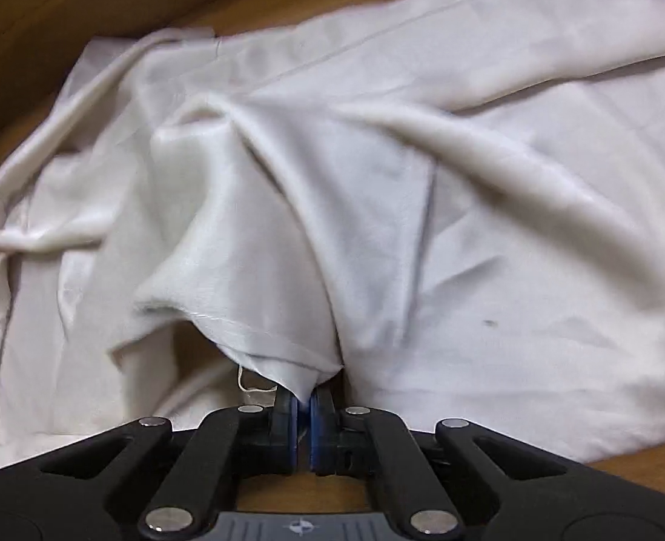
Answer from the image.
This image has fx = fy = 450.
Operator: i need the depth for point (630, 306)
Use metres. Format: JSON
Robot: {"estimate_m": 0.153}
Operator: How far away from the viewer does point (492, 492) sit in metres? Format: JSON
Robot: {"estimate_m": 0.063}
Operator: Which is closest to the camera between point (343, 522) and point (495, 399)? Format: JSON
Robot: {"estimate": "point (343, 522)"}
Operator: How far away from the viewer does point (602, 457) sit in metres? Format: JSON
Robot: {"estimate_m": 0.140}
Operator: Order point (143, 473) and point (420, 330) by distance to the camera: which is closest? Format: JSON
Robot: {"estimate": "point (143, 473)"}
